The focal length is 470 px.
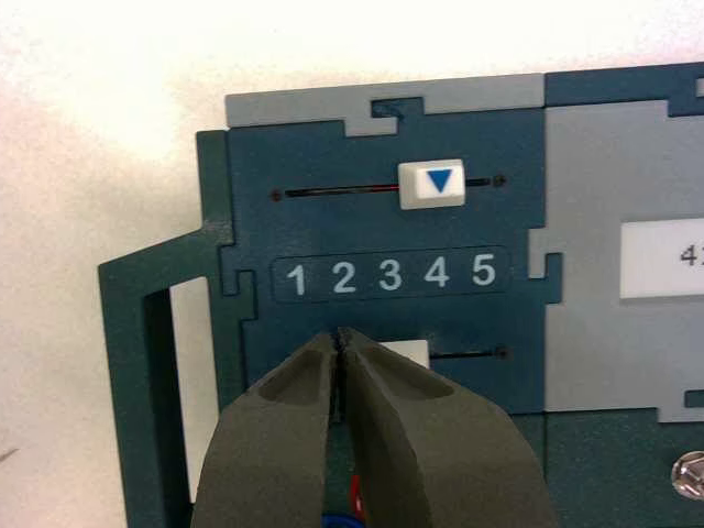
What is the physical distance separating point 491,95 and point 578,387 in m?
0.101

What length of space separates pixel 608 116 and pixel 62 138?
0.785 feet

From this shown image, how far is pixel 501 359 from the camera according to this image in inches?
6.36

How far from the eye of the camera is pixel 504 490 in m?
0.072

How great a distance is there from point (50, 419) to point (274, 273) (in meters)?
0.184

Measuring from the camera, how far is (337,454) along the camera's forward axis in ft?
0.530

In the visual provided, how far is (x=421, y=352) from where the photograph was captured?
0.513ft

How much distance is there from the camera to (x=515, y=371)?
0.162 m

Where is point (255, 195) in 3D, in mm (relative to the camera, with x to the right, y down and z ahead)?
(-32, -22, 150)

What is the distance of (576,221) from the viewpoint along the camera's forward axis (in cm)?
15.9

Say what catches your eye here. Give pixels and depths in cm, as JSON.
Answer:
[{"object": "white label", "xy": [694, 255], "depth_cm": 16.3}, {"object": "twin white knob", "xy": [432, 185], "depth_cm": 14.7}]

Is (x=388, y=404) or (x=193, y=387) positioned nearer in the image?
(x=388, y=404)

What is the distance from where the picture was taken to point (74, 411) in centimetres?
24.0

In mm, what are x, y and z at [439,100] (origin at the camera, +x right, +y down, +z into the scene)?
(27, -52, 152)

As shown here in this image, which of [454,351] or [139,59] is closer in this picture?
[454,351]

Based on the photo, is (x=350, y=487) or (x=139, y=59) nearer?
(x=350, y=487)

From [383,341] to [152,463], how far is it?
92mm

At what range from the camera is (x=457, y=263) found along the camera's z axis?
15.7 centimetres
